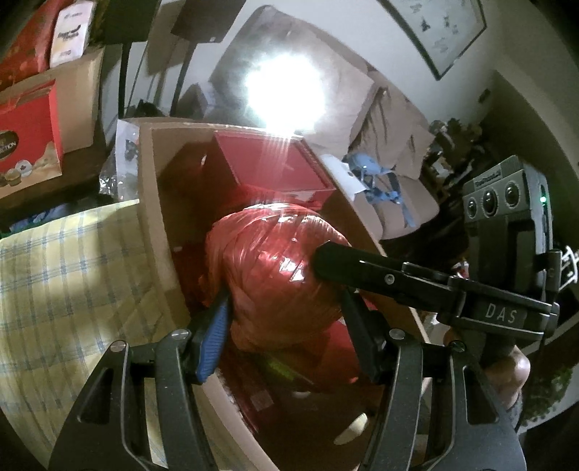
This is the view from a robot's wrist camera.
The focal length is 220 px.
Query: From this vantage point, how far off is point column 160, row 195, in inches?
Result: Close to 10 in.
Query: Quick check: how far is point column 214, row 333 from point column 376, row 154, in inches?
Result: Close to 51 in.
Query: how about point column 376, row 154, is it farther than 100 in from the camera
Reply YES or NO.
Result: NO.
Query: Compute the depth of point column 330, row 403 in camera coordinates. (in inches)
Result: I'd say 9 in.
Query: Okay, point column 214, row 333 versus point column 361, row 220: which one's closer to the camera?
Result: Pretty sure it's point column 214, row 333.
Query: How far into the scene is point column 167, row 276, counting from the camera, in inches?
Result: I'd estimate 5 in.
